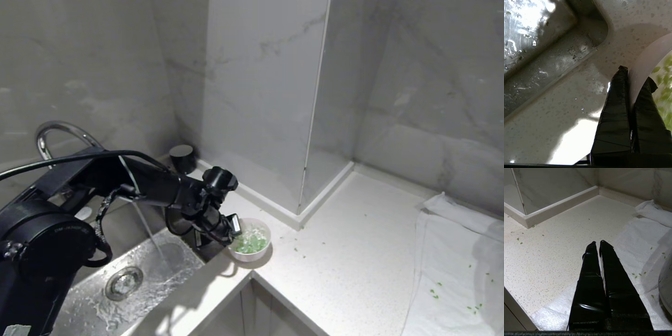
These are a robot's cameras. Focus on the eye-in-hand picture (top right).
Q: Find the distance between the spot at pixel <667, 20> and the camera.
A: approximately 6.1 inches
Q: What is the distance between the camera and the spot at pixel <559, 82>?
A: approximately 6.5 inches
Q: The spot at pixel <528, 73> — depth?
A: approximately 14.5 inches
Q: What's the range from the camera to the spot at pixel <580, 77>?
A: approximately 6.5 inches
